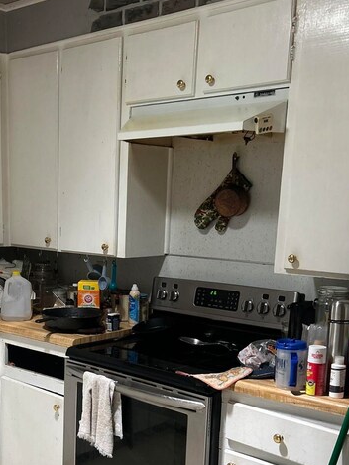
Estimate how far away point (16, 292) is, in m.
3.121
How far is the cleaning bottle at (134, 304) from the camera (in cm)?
301.4
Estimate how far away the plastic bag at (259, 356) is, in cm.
227.9
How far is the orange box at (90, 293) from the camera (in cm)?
301.6
